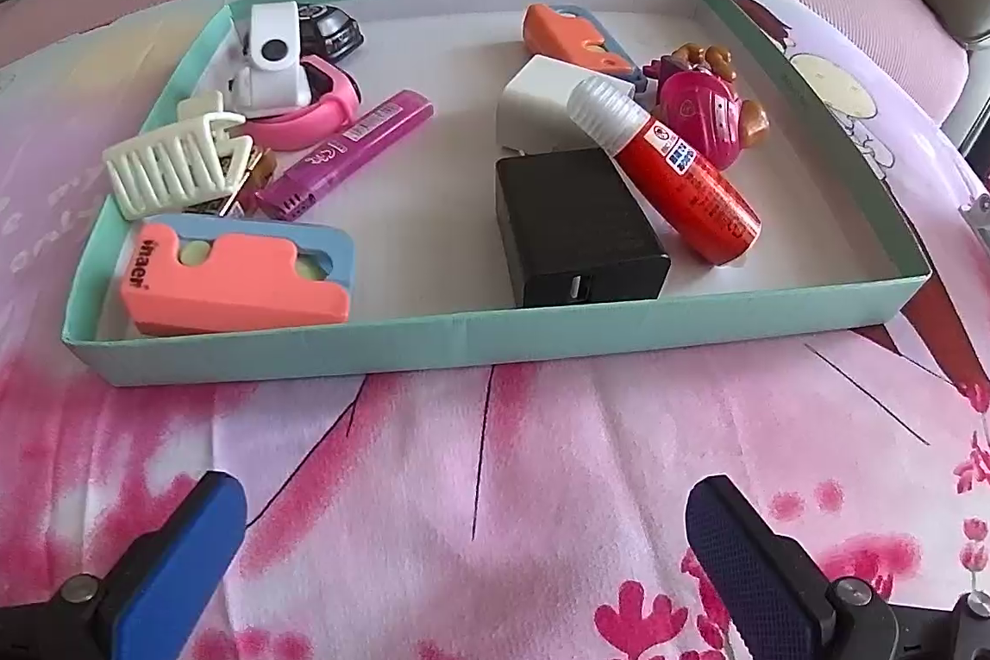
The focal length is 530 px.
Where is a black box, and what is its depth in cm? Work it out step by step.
Pixel: (578, 225)
Endpoints: (502, 234), (650, 222)
Size in pixels = √((650 - 502)² + (234 - 222)²) = 148 px
True size ≈ 4.3 cm
Distance from the camera = focal length × true size / size in pixels = 530 × 4.3 / 148 = 15.4 cm
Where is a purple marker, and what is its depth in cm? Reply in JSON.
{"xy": [348, 153], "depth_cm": 19.0}
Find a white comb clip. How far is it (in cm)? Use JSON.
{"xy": [166, 166], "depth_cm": 16.0}
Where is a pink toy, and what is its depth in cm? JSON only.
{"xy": [697, 113], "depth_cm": 16.5}
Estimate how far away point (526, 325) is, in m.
0.136
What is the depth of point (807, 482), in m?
0.126
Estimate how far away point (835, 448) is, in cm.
13.0
